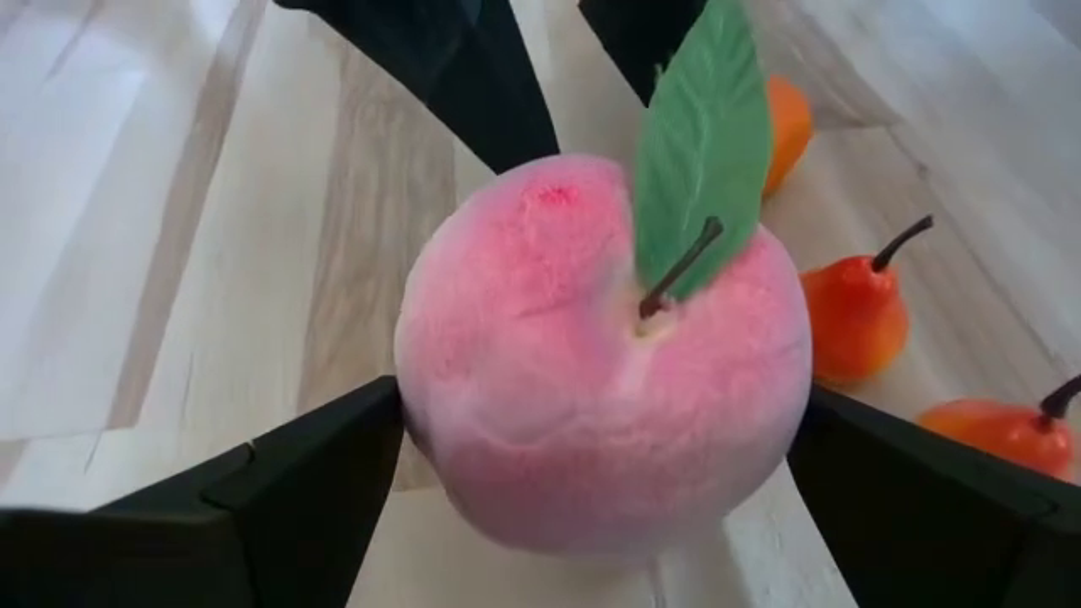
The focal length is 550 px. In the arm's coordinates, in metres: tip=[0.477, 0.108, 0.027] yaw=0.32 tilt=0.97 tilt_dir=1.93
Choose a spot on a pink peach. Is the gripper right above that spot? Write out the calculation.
Pink peach: pixel (602, 365)
Spot straight below the gripper: (597, 401)
Offset right in the image ≈ -0.001 m
Offset up in the image ≈ -0.010 m, ignoring height (the point only appears above the landing spot because of the viewpoint)
Image right, in the arm's axes = (cos(yaw), sin(yaw)) = (cos(0.32), sin(0.32)) = (0.949, 0.315)
Image up, in the arm's axes = (-sin(yaw), cos(yaw)) = (-0.315, 0.949)
Move = offset right × image right + offset up × image up = -0.001 × (0.949, 0.315) + (-0.010) × (-0.315, 0.949) = (0.002, -0.010) m
New position = tip + move = (0.477, 0.108) + (0.002, -0.010) = (0.479, 0.098) m
Distance to move = √(0.002² + (-0.010)²) = 0.010 m
Lined up (within 0.02 m)? 0.010 < 0.02, so yes
